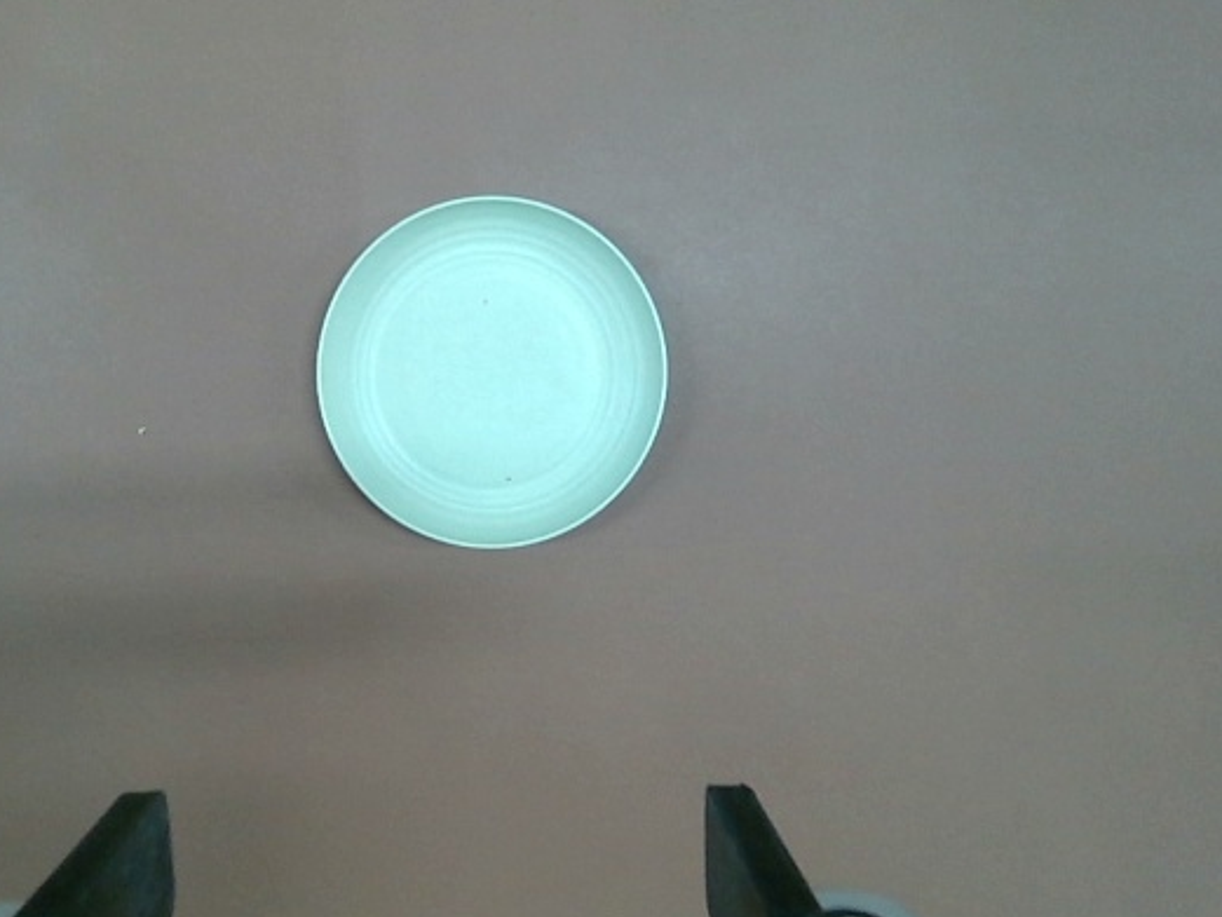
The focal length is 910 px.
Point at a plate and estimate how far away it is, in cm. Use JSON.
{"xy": [489, 364], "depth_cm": 59.9}
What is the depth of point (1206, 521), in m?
0.615
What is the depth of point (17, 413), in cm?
60.7
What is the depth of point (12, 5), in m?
0.570
